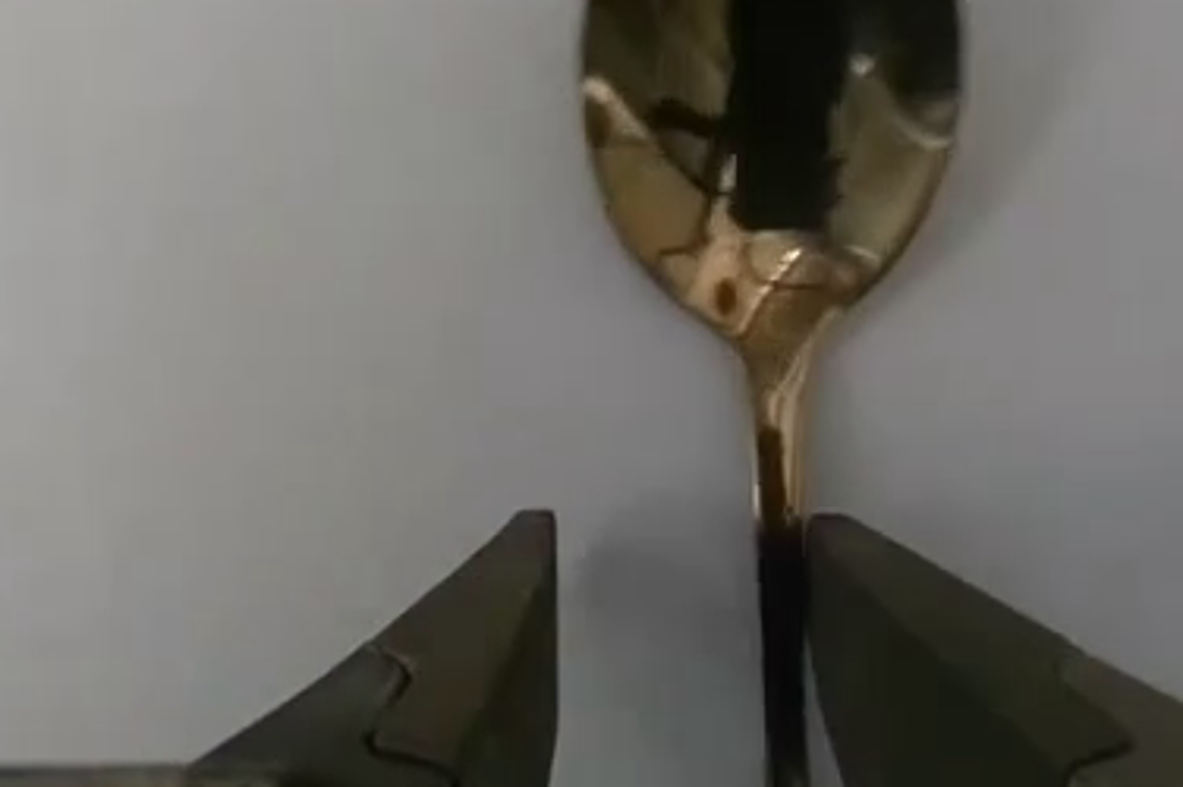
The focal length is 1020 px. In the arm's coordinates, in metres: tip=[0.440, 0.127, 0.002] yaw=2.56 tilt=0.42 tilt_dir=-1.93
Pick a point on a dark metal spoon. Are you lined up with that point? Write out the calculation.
Dark metal spoon: pixel (775, 177)
Spot straight below the gripper: (688, 552)
Offset right in the image ≈ 0.009 m
Offset up in the image ≈ 0.038 m
Image right, in the arm's axes = (cos(yaw), sin(yaw)) = (cos(2.56), sin(2.56)) = (-0.836, 0.549)
Image up, in the arm's axes = (-sin(yaw), cos(yaw)) = (-0.549, -0.836)
Move = offset right × image right + offset up × image up = 0.009 × (-0.836, 0.549) + 0.038 × (-0.549, -0.836) = (-0.028, -0.027) m
Goal = tip + move = (0.440, 0.127) + (-0.028, -0.027) = (0.412, 0.100) m
Distance to move = √((-0.028)² + (-0.027)²) = 0.039 m
Lined up (within 0.02 m)? 0.039 ≥ 0.02, so no
